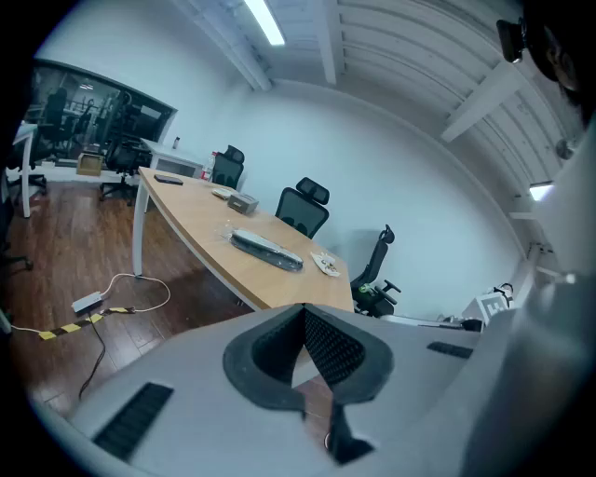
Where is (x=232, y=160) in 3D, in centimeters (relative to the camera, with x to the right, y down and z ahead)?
(-91.5, -104.5, 165.2)

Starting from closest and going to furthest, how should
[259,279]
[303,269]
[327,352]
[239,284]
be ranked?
[327,352], [239,284], [259,279], [303,269]

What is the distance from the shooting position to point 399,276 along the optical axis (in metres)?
1.658

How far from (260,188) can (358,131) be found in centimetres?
159.3

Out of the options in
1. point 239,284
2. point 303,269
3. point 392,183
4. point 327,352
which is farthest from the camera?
point 392,183

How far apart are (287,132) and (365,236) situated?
183.5 centimetres

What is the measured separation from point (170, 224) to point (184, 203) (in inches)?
5.68

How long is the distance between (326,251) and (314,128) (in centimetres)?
177.4

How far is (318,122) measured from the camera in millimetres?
1656

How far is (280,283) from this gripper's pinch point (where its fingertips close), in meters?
0.299

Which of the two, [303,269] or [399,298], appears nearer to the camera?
[303,269]

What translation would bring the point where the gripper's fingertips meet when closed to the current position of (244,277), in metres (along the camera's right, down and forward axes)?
(-0.147, 0.044, 0.221)

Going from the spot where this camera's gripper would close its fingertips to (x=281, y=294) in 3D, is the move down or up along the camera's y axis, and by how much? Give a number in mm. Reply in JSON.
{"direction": "down", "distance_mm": 94}

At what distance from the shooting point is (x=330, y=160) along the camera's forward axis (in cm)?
170.2

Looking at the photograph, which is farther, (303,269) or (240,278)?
(303,269)

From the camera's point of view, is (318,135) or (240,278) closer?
(240,278)

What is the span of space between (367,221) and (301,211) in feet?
2.943

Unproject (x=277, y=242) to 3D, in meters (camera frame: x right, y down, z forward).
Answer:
(-0.107, 0.022, 0.668)

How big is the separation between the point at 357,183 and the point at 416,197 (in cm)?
83.2

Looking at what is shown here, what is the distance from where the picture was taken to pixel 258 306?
0.981 ft

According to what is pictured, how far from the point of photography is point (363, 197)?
5.473 feet

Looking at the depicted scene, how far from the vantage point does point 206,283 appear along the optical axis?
1.058 meters

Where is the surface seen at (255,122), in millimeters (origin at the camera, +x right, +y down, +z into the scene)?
(-720, -1867, 1840)

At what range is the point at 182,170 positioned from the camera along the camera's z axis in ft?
6.257

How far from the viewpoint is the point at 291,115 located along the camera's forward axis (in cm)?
172.4

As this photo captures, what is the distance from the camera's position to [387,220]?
163.3cm

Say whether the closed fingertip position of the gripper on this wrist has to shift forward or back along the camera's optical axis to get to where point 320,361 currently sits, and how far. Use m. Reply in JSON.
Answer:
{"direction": "back", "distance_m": 0.029}
